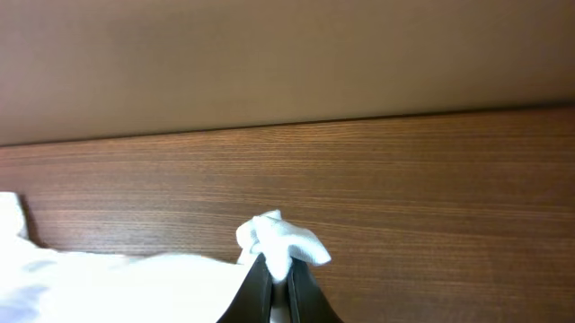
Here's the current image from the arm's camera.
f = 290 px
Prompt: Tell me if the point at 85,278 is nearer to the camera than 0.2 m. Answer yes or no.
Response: no

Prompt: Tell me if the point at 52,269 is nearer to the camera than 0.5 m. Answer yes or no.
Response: yes

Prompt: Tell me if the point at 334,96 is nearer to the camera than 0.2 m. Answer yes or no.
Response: no

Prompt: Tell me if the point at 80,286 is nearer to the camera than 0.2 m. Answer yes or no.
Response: no

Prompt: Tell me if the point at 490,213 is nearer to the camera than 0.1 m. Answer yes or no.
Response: no

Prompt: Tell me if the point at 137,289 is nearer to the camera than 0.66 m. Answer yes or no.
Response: yes

